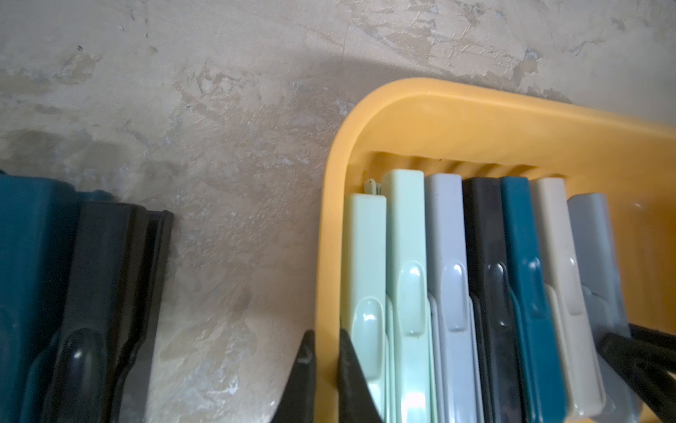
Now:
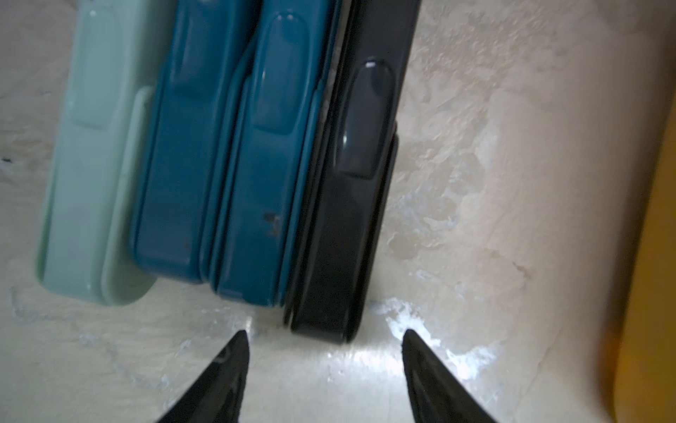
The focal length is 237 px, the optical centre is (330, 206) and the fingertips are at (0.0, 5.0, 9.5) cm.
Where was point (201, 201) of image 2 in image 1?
out of view
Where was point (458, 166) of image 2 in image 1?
[232, 338]
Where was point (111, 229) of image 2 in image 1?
out of view
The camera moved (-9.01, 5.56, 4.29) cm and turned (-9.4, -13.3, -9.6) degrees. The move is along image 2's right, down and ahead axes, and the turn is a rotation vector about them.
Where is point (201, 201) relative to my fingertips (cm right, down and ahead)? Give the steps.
Match in image 1: out of view, so can't triangulate
Estimated depth ≈ 7.7 cm
Right of the camera = (x − centre x) × depth ÷ focal length = (201 − 330) × 7.7 ÷ 237 = -4.2 cm
Down from the camera = (y − centre y) × depth ÷ focal length = (201 − 206) × 7.7 ÷ 237 = -0.2 cm
From the fingertips = (right, down, depth) − fingertips = (-4.2, -0.2, 7.7) − (0.0, 5.0, 9.5) = (-4.2, -5.2, -1.8) cm
Would the fingertips close on that exact spot? no
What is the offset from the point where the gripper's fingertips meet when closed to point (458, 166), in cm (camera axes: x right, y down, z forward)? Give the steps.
Match in image 1: (232, 338)
Lens distortion: small
With the camera's turn undone = (232, 338) rotated by (9.4, 13.3, 9.6) degrees = (281, 273)
Disparity in x = 281 − 458 = -177 px
Pixels from centre = 281 − 330 = -49 px
Depth = (focal length × move right − pixels from centre × move ahead) ÷ disparity = (237 × (-9.01) − (-49) × 4.29) ÷ (-177) = (-2135.37 − (-210.21)) ÷ (-177) = -1925.16 ÷ (-177) = 10.9 cm
Right of the camera = (x − centre x) × depth ÷ focal length = (458 − 330) × 10.9 ÷ 237 = 5.9 cm
Down from the camera = (y − centre y) × depth ÷ focal length = (166 − 206) × 10.9 ÷ 237 = -1.8 cm
From the fingertips = (right, down, depth) − fingertips = (5.9, -1.8, 10.9) − (0.0, 5.0, 9.5) = (5.9, -6.8, 1.4) cm
Would the fingertips close on that exact spot? no
